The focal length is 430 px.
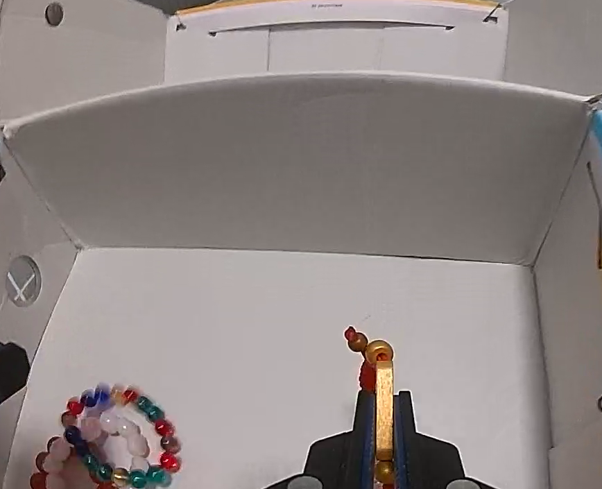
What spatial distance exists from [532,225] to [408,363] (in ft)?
0.332

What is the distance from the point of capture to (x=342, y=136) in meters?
0.195

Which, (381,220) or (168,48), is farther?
(168,48)

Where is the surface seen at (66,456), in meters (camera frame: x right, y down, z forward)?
(-0.137, 0.108, 0.191)

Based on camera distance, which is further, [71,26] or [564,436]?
[71,26]

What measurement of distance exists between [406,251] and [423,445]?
0.172 metres

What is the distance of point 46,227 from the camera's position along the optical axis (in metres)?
0.272

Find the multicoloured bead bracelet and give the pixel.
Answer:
[127, 437]

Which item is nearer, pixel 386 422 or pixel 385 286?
pixel 386 422

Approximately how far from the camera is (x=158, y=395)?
22.2 centimetres

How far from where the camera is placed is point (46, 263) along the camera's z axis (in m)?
0.272

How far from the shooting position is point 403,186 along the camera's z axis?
21.0 cm

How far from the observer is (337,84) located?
175 mm

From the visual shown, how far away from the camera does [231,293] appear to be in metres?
0.256

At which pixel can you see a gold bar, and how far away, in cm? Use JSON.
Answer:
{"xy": [383, 398], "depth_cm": 10.8}

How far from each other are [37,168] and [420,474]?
11.07 inches

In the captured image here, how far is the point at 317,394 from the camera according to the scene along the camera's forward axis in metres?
0.207

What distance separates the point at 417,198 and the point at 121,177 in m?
0.171

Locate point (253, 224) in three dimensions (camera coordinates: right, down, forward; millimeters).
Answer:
(-29, -12, 255)
